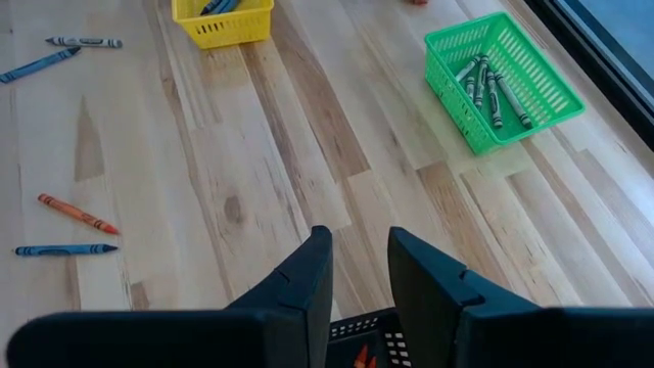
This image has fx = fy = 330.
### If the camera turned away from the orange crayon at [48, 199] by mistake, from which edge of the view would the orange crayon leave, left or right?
Left.

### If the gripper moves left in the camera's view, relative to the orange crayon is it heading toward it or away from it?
Toward it.

